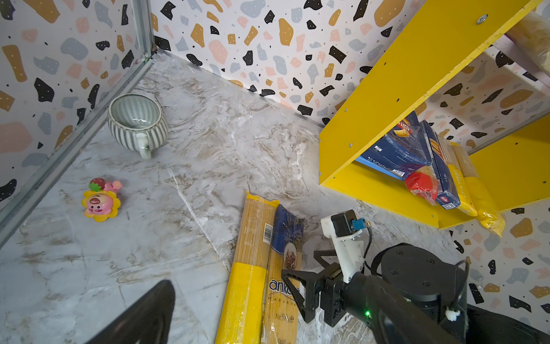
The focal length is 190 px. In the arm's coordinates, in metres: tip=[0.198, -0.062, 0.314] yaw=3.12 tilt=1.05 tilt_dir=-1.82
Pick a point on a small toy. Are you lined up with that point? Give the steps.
Small toy: at (100, 202)
Where the gripper would land if lowered straight down: (203, 302)
Error right in the image ≈ -0.192 m
Error up in the image ≈ 0.135 m
Image right, in the arm's axes = (cos(yaw), sin(yaw)) = (cos(3.12), sin(3.12)) = (-1.000, 0.022)
Image up, in the arm's axes = (-sin(yaw), cos(yaw)) = (-0.022, -1.000)
Move = error right · image right + error up · image up = -0.192 · (-1.000, 0.022) + 0.135 · (-0.022, -1.000) = (0.189, -0.139) m
Target = tip + move = (0.198, -0.062) + (0.189, -0.139) = (0.387, -0.201) m
Distance to move = √(0.189² + (-0.139)²) = 0.235 m
Lined up (within 0.02 m)? 0.235 ≥ 0.02, so no
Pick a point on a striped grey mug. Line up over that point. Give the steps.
Striped grey mug: at (146, 129)
Where the gripper would land if lowered straight down: (203, 302)
Error right in the image ≈ -0.157 m
Error up in the image ≈ 0.262 m
Image right, in the arm's axes = (cos(yaw), sin(yaw)) = (cos(3.12), sin(3.12)) = (-1.000, 0.022)
Image up, in the arm's axes = (-sin(yaw), cos(yaw)) = (-0.022, -1.000)
Move = error right · image right + error up · image up = -0.157 · (-1.000, 0.022) + 0.262 · (-0.022, -1.000) = (0.151, -0.265) m
Target = tip + move = (0.198, -0.062) + (0.151, -0.265) = (0.349, -0.327) m
Distance to move = √(0.151² + (-0.265)²) = 0.305 m
Already lined up (within 0.02 m)? 0.305 ≥ 0.02, so no
